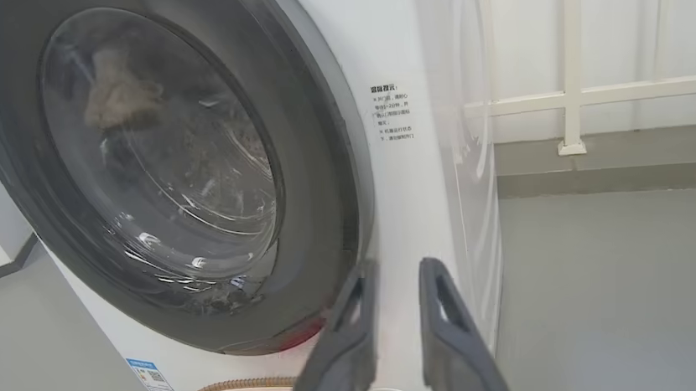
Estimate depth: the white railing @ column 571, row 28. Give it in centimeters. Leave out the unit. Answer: 84.1
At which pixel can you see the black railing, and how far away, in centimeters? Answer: no black railing in view
